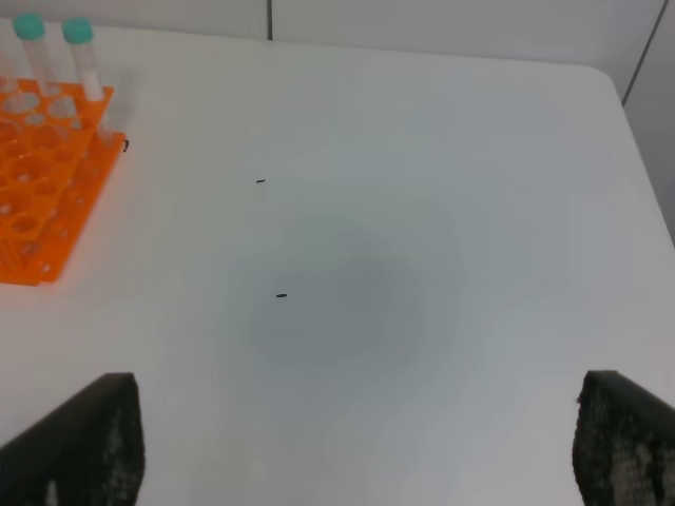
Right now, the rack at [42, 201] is 384 millimeters from the gripper tips.
